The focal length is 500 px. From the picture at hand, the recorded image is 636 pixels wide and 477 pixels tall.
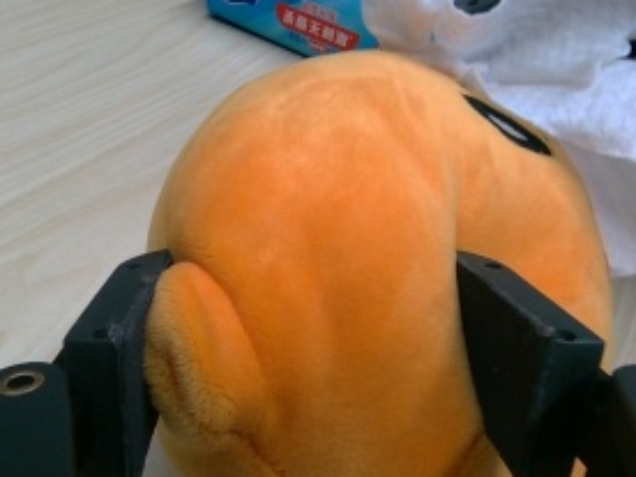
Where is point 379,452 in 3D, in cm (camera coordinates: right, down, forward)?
(1.0, 3.5, 8.2)

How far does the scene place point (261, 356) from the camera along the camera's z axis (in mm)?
81

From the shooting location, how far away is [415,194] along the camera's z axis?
0.297ft

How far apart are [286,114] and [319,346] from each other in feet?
0.140

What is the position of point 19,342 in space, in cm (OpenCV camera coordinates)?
(-10.0, 3.5, 15.6)

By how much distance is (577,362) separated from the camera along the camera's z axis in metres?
0.072

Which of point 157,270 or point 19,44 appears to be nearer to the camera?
point 157,270

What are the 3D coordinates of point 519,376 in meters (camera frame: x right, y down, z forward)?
(0.029, 0.020, 0.076)

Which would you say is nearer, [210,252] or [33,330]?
[210,252]

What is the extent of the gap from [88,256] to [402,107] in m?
0.142

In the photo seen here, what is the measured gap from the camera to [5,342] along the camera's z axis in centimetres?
15.5

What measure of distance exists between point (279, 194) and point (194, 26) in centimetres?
30.8

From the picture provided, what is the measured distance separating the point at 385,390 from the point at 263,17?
30.7 cm

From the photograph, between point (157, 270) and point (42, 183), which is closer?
point (157, 270)

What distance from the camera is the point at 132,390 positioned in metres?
0.069

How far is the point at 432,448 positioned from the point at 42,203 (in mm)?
186

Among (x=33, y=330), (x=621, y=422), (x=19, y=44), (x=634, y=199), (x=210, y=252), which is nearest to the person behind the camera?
(x=621, y=422)

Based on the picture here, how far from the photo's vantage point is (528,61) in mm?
143

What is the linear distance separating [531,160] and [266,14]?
0.898 feet

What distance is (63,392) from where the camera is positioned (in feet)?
0.192

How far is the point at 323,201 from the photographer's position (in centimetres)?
8.6

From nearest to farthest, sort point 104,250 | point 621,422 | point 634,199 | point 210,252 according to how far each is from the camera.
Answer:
point 621,422 < point 210,252 < point 634,199 < point 104,250

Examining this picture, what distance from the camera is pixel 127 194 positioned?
216 millimetres
